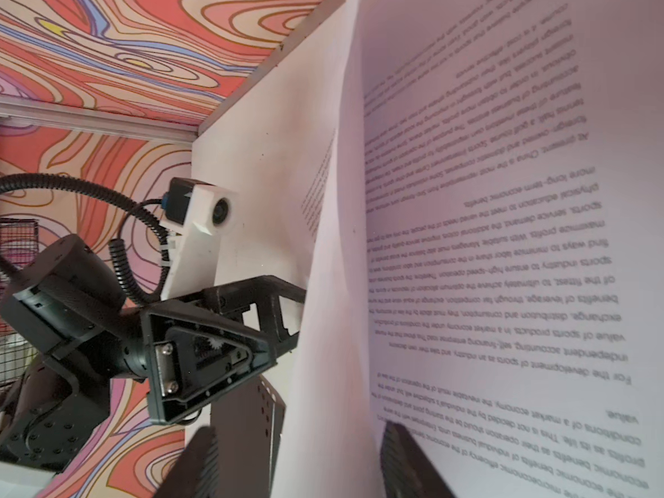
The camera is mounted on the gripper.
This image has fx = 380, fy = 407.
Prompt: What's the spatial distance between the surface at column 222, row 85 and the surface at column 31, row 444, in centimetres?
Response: 48.3 cm

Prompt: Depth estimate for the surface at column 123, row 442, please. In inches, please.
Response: 30.5 in

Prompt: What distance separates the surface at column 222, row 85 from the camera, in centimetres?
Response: 56.6 cm

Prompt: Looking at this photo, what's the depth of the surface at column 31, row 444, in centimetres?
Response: 28.0 cm

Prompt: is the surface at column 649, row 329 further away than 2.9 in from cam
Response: yep

